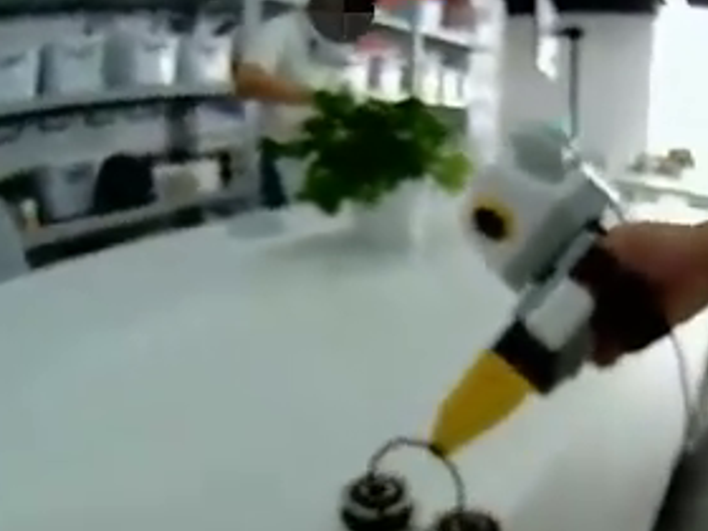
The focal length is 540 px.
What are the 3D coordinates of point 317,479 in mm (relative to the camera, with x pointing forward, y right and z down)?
(336, -27, 140)

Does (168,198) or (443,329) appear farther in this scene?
(168,198)

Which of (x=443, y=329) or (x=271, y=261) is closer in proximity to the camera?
(x=443, y=329)

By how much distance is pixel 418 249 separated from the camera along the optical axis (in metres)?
0.98

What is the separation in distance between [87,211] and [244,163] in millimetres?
1067

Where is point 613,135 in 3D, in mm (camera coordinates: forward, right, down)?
(4835, 2512, -1395)

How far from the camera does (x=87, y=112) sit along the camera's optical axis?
8.218 ft

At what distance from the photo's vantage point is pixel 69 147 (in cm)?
250.5

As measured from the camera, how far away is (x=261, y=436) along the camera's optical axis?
391 millimetres

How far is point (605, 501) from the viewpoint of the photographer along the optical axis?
28.9 centimetres

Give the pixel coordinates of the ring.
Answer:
(421, 463)

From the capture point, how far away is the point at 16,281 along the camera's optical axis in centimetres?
97.6

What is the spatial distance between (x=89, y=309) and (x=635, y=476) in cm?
73.9

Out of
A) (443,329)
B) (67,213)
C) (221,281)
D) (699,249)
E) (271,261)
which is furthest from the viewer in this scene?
(67,213)

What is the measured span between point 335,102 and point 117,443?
2.497ft

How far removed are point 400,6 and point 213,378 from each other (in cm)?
366.6

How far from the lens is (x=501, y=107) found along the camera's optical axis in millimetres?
5251

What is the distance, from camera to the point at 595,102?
492.9 cm
